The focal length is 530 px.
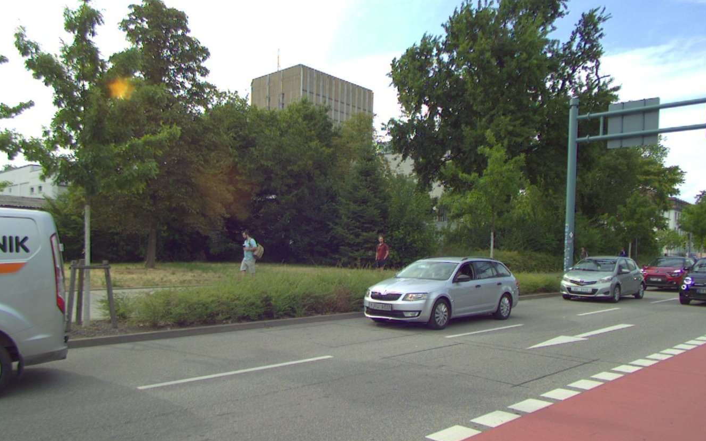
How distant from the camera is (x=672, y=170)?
4992 cm

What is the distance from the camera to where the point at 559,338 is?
991 cm

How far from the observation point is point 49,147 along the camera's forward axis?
8.37 meters

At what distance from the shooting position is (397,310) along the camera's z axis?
35.6 feet

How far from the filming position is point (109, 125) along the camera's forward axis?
8326mm

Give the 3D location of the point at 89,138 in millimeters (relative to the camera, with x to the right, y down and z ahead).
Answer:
(-4346, -1321, 8399)

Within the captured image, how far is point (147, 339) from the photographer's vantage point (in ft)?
28.6

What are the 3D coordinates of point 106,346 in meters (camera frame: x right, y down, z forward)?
(-3.88, 1.91, 7.87)

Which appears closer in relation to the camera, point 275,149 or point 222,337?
point 222,337

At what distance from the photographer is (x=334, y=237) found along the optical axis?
32.6 m

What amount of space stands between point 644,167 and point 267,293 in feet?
156

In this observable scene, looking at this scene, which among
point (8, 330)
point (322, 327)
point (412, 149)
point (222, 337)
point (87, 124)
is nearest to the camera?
point (8, 330)

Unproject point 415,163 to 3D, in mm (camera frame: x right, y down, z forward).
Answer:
(4369, -3921, 39176)

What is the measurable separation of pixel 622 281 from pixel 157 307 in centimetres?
1548

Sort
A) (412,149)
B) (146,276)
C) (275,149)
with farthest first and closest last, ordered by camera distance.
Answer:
(412,149) → (275,149) → (146,276)

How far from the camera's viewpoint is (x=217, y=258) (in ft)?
106

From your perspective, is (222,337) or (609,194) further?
(609,194)

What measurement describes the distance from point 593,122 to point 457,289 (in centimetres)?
2717

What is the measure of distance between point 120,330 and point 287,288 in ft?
13.1

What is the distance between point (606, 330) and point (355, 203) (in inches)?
778

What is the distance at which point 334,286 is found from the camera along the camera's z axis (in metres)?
13.1

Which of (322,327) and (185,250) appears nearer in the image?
(322,327)

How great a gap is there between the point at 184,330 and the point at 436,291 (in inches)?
198
